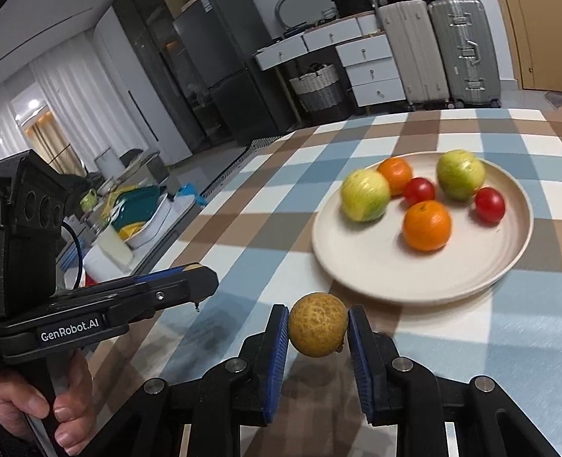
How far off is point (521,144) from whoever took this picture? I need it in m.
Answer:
0.245 meters
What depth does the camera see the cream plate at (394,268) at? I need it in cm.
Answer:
20.4 centimeters
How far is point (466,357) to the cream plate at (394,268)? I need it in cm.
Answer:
9.4 centimeters
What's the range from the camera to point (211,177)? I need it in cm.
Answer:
226.4 centimeters
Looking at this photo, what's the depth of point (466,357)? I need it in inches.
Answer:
5.0 inches
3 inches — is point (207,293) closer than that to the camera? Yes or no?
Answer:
no
